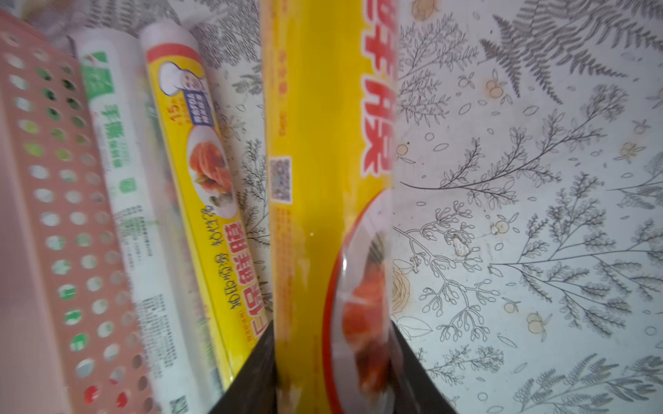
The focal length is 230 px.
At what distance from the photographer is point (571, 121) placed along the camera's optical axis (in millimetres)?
166

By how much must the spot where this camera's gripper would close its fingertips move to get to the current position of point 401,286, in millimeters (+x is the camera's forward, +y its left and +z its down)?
(85, -57, 9)

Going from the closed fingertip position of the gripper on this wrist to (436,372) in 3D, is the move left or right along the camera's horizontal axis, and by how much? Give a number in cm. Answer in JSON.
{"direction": "right", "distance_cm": 8.2}

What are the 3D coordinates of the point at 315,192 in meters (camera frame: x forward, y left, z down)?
(0.064, 0.003, -0.003)

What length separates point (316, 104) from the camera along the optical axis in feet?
0.20

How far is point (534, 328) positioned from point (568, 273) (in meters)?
0.04

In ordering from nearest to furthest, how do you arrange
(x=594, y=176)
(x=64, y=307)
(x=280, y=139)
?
(x=280, y=139) → (x=64, y=307) → (x=594, y=176)

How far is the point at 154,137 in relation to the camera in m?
0.18

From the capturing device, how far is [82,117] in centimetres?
18.5

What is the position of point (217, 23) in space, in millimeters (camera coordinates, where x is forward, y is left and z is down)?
(207, 98, -149)

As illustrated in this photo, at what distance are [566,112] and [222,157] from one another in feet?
0.84

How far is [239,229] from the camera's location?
0.18 metres

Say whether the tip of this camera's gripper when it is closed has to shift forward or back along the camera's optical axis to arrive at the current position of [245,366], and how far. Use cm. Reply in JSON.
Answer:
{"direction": "back", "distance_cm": 2.4}

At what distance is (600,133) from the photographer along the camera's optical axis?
0.535ft

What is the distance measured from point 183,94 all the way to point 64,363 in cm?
16.8

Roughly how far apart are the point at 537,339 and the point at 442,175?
0.419ft

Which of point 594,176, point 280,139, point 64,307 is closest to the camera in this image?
point 280,139

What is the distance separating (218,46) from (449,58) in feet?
0.64

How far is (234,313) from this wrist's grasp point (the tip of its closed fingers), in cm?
9.2

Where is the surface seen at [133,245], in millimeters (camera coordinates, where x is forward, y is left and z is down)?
(159, 132, 27)

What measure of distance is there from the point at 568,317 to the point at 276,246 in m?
0.22

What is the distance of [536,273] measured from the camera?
16.7 cm

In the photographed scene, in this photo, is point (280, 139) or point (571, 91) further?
point (571, 91)

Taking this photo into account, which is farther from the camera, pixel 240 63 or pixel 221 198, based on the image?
pixel 240 63

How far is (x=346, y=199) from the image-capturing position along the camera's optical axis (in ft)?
0.21

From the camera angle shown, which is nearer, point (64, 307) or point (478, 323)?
point (64, 307)

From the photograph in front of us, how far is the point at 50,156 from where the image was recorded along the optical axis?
151 millimetres
